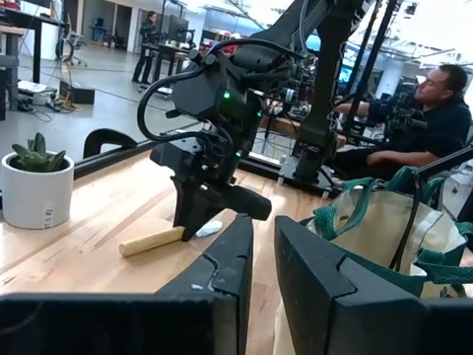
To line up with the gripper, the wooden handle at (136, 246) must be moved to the right in this image.
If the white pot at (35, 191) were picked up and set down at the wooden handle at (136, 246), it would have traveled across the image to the right.
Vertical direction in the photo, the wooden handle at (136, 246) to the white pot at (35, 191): up.
